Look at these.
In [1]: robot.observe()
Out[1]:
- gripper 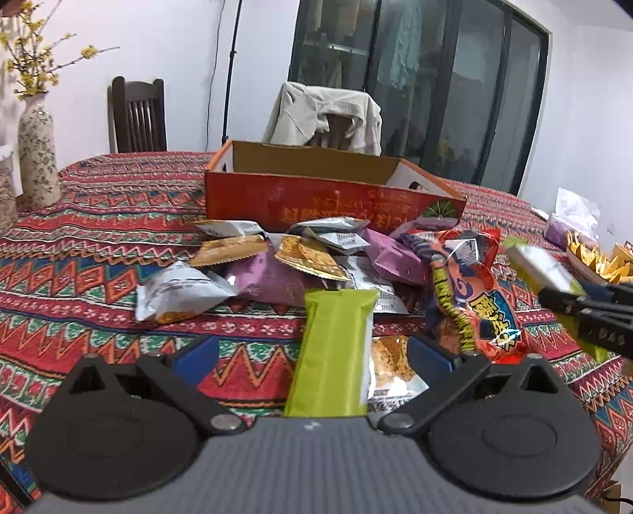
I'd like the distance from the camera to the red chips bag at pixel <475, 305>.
0.182 m
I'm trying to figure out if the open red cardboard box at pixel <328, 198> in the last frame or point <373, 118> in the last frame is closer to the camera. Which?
the open red cardboard box at pixel <328, 198> in the last frame
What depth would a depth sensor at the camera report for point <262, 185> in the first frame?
0.296 m
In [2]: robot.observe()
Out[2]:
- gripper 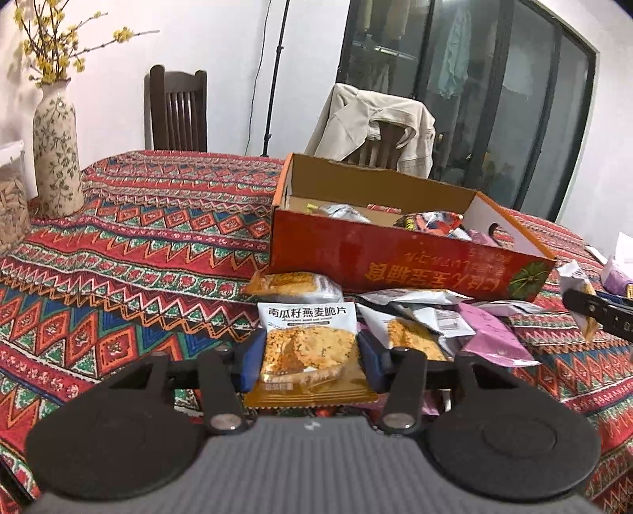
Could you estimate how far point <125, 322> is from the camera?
0.184 m
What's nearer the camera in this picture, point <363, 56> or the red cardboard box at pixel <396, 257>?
the red cardboard box at pixel <396, 257>
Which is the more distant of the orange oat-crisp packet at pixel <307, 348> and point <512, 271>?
point <512, 271>
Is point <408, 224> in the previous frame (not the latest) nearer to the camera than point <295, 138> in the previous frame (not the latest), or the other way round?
point <408, 224> in the previous frame (not the latest)
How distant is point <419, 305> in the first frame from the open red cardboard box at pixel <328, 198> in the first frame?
0.148 m
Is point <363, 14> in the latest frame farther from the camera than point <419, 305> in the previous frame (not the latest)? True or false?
true
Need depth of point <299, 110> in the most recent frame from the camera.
1.619 m
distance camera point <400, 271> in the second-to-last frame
0.246 m
